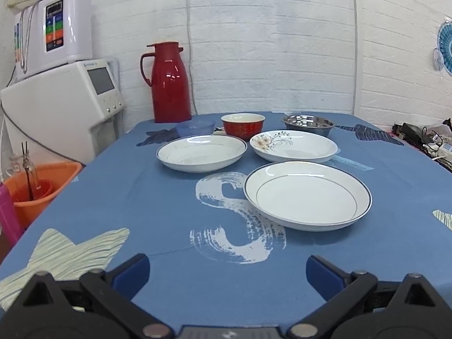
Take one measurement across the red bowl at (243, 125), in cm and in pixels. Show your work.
Actual size ≈ 9.3 cm
Edges: (223, 126), (262, 126)
Apparent size = 262 − 223 = 39 px
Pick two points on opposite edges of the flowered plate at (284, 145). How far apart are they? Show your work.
Actual size ≈ 18.1 cm
Edges: (250, 145), (337, 147)
Apparent size = √((337 − 250)² + (147 − 145)²) = 87 px
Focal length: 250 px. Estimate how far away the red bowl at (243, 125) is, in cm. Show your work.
Depth = focal length × actual size ÷ apparent size = 250 × 9.3 ÷ 39 = 59.6 cm
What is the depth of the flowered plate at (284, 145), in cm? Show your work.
Depth = focal length × actual size ÷ apparent size = 250 × 18.1 ÷ 87 = 52.0 cm
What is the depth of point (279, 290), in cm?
22.8
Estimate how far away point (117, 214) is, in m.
0.347
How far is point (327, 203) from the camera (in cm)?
34.3
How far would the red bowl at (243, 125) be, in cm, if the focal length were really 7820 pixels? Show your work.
Depth = focal length × actual size ÷ apparent size = 7820 × 9.3 ÷ 39 = 1864.8 cm
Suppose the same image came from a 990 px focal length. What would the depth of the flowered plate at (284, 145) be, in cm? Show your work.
Depth = focal length × actual size ÷ apparent size = 990 × 18.1 ÷ 87 = 206.0 cm
